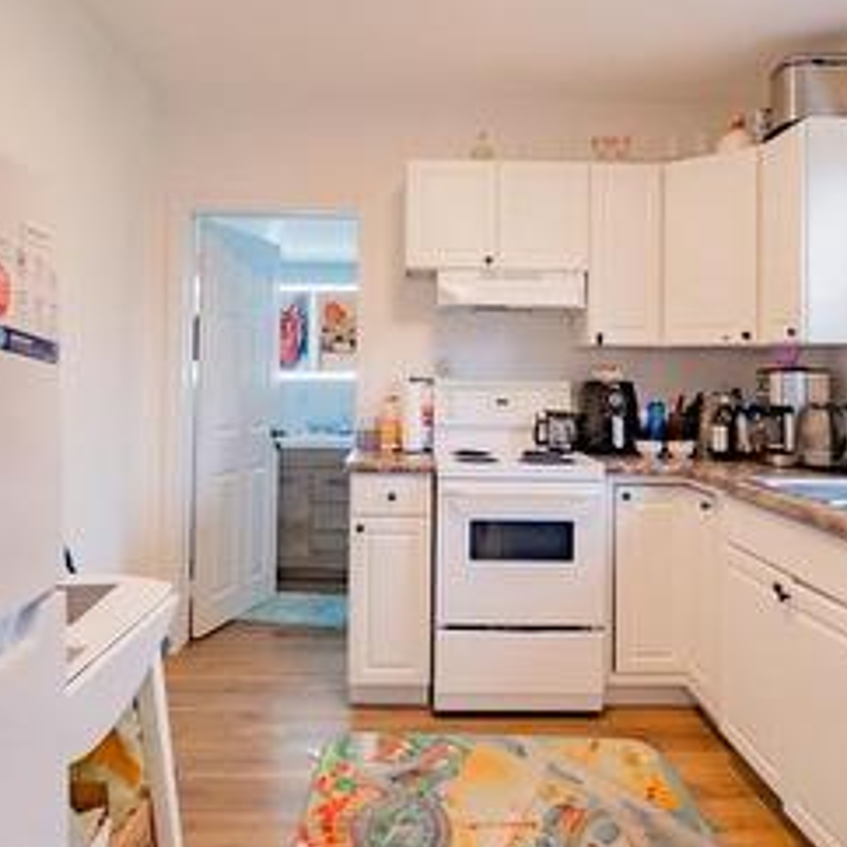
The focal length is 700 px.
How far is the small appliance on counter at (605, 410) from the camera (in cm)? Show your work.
Edge pixels: (609, 375), (609, 454)
Actual size ≈ 35.5 cm
Apparent size = 454 − 375 = 79 px
Depth = focal length × actual size / apparent size = 700 × 35.5 / 79 = 314.6 cm
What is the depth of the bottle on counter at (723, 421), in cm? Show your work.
Edge pixels: (723, 392), (722, 458)
Actual size ≈ 27.9 cm
Apparent size = √((723 − 722)² + (458 − 392)²) = 66 px
Depth = focal length × actual size / apparent size = 700 × 27.9 / 66 = 295.9 cm
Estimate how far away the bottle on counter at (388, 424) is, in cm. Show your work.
Edge pixels: (388, 394), (388, 455)
Actual size ≈ 28.1 cm
Apparent size = 455 − 394 = 61 px
Depth = focal length × actual size / apparent size = 700 × 28.1 / 61 = 322.5 cm
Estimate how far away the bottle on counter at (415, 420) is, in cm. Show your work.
Edge pixels: (417, 376), (417, 453)
Actual size ≈ 35.3 cm
Apparent size = 453 − 376 = 77 px
Depth = focal length × actual size / apparent size = 700 × 35.3 / 77 = 320.9 cm
